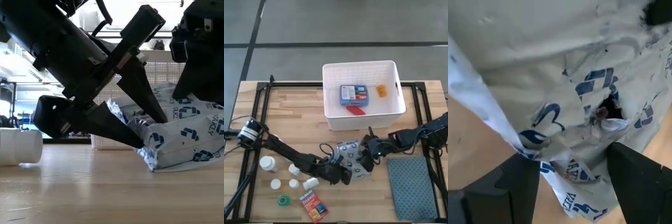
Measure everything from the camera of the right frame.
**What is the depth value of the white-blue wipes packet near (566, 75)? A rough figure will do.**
Roughly 8 centimeters.

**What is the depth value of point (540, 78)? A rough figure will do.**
Roughly 8 centimeters.

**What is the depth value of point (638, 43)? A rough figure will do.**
Roughly 10 centimeters.

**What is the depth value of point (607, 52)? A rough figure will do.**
Roughly 9 centimeters.

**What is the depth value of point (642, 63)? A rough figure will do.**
Roughly 10 centimeters.

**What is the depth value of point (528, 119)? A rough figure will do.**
Roughly 7 centimeters.

